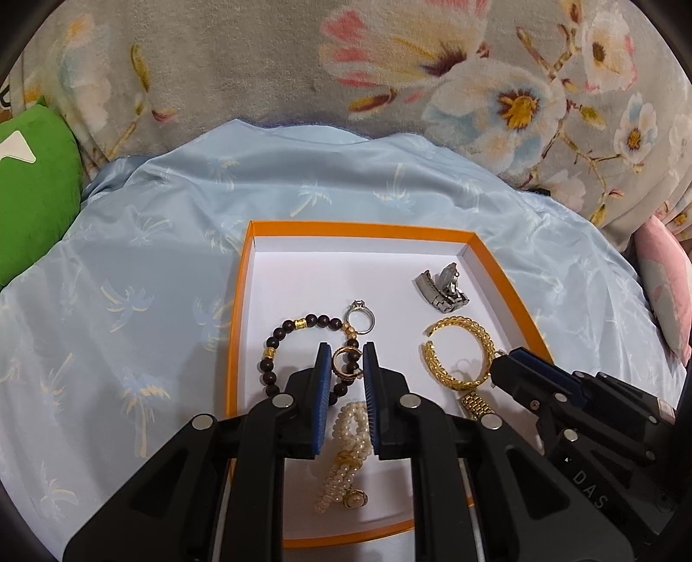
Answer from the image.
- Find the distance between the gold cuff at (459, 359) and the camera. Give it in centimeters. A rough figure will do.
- around 17 centimeters
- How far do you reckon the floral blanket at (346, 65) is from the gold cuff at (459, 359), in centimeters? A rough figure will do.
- around 30 centimeters
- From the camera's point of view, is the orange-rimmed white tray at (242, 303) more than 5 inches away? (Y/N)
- Y
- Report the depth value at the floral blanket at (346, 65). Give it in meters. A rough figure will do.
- around 0.22 meters
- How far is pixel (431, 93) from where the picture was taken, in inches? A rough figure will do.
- around 10 inches
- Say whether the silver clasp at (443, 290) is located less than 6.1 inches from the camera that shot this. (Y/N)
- N
